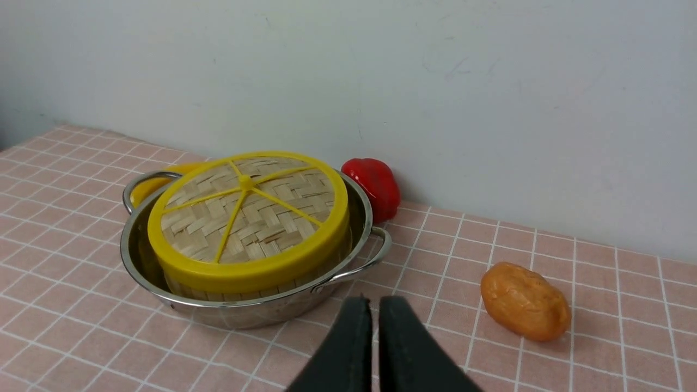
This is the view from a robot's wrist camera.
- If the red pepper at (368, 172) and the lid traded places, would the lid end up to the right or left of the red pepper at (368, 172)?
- right
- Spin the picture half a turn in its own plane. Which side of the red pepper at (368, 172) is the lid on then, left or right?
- right
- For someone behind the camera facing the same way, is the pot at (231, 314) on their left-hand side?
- yes
